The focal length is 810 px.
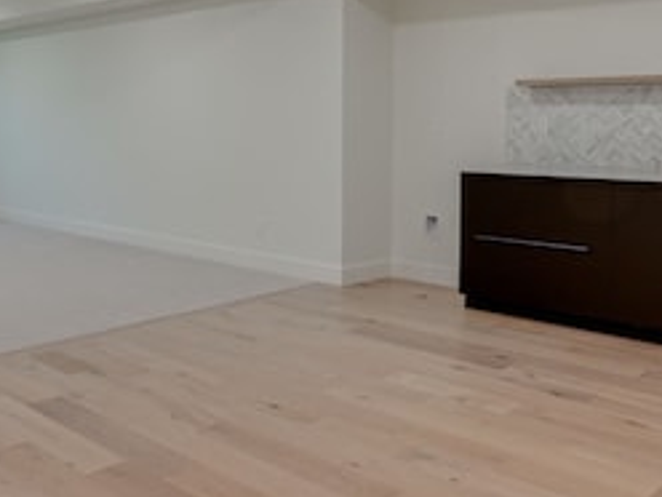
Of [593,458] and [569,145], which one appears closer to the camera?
[593,458]

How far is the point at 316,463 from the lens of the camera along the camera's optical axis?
3.00 metres

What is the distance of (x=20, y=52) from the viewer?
8.88 meters

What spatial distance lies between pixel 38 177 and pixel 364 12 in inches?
184

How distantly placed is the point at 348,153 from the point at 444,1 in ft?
4.38

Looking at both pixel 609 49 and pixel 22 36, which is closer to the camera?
pixel 609 49

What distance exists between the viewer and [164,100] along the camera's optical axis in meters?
7.20

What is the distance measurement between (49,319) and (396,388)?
7.30 feet

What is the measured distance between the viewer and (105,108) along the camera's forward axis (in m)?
7.83

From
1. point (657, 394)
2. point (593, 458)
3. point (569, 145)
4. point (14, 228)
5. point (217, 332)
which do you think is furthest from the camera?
point (14, 228)

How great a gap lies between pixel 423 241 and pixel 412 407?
2.82 m

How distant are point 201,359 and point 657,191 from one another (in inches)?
102

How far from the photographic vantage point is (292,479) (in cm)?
286

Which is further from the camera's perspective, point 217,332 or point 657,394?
point 217,332

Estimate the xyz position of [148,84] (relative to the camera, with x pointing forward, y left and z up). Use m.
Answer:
(7.34, 1.73, 1.54)

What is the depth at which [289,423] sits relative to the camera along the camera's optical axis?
335 centimetres

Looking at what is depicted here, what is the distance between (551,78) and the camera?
5.41m

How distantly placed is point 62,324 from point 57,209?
421 cm

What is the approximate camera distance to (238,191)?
21.9ft

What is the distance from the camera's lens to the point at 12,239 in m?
7.87

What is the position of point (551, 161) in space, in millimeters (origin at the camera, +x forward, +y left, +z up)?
(5576, -1437, 603)

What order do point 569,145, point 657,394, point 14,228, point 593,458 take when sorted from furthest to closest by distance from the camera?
point 14,228 > point 569,145 > point 657,394 > point 593,458

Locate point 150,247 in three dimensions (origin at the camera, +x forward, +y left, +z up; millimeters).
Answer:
(7476, 1697, 24)
